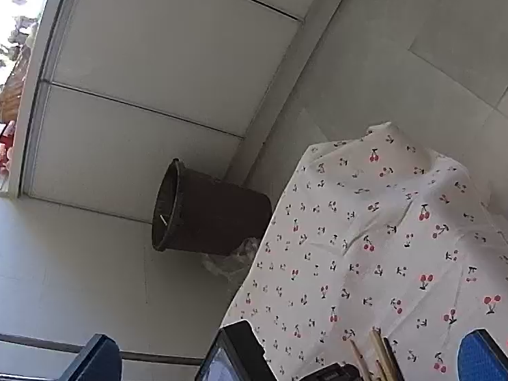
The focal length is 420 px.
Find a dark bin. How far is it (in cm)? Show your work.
Pixel: (205, 215)
Edges: (195, 251), (224, 181)
Size in the image = √((224 − 195)² + (251 − 181)²) = 76 px
Physical size ≈ 21.2 cm
Depth = focal length × physical size / size in the image = 420 × 21.2 / 76 = 117.2 cm
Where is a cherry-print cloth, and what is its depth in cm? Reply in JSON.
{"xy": [384, 236], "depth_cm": 42.7}
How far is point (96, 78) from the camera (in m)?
1.034
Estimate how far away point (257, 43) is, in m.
1.117
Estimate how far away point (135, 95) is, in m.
1.104
